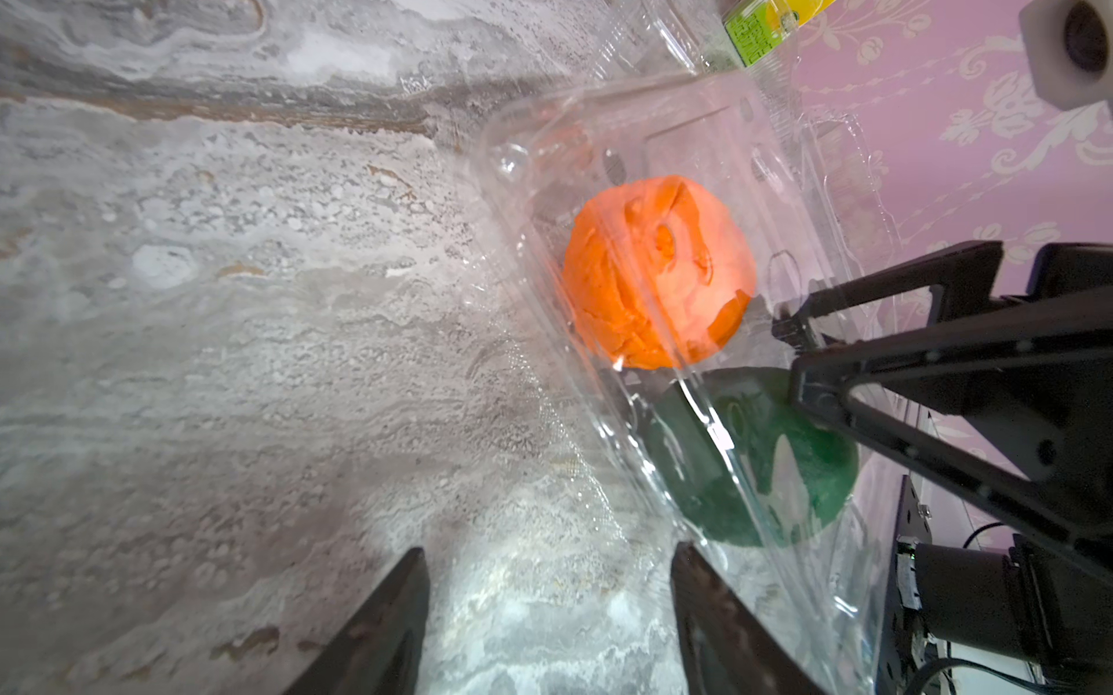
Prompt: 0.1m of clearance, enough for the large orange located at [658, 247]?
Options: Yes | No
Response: Yes

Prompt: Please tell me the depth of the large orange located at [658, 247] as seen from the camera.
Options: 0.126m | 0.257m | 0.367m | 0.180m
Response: 0.126m

